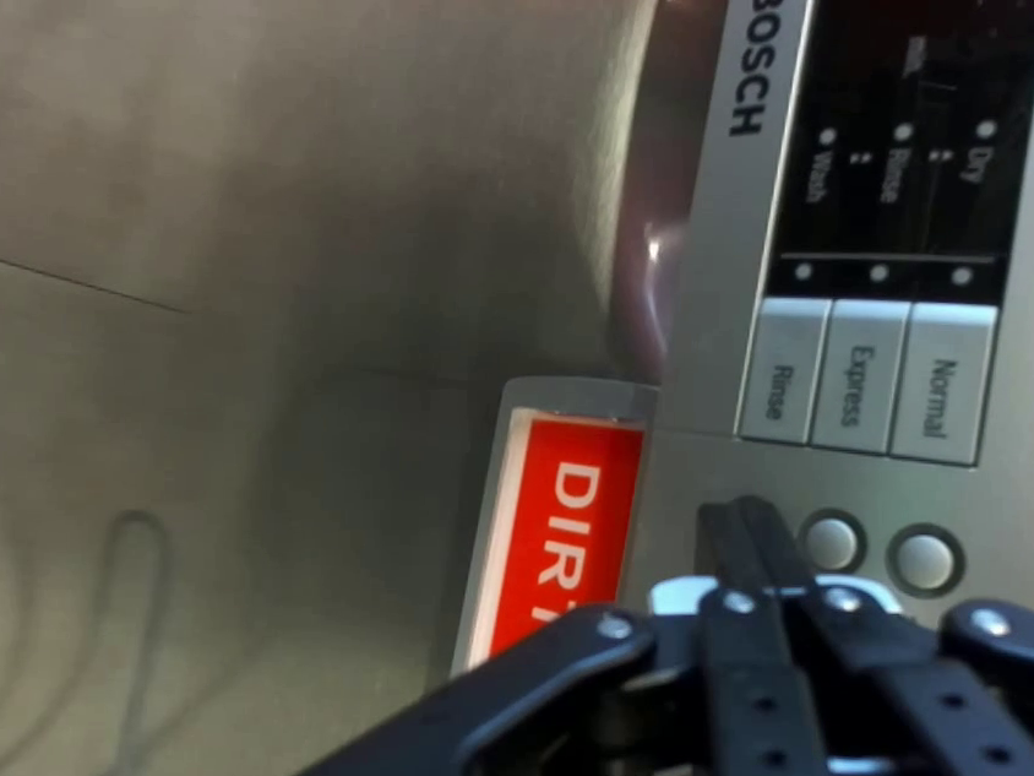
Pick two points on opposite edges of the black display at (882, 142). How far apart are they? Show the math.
Physical size ≈ 4.8 cm
Edges: (792, 129), (1024, 164)
Apparent size = sqrt((1024 - 792)^2 + (164 - 129)^2) = 235 px
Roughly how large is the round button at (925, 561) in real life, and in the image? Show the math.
Physical size ≈ 1.2 cm
Edges: (925, 531), (925, 593)
Apparent size = 593 - 531 = 62 px
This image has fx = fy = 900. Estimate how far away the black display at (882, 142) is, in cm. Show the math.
Distance from the camera = focal length * physical size / apparent size = 900 * 4.8 / 235 = 18.4 cm
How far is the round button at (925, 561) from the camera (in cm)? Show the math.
Distance from the camera = focal length * physical size / apparent size = 900 * 1.2 / 62 = 17.4 cm
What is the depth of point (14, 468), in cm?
49.3
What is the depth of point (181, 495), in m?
0.377
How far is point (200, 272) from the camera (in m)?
0.400
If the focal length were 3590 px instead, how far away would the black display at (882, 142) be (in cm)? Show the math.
Distance from the camera = focal length * physical size / apparent size = 3590 * 4.8 / 235 = 73.3 cm
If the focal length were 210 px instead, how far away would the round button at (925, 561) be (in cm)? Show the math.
Distance from the camera = focal length * physical size / apparent size = 210 * 1.2 / 62 = 4.1 cm
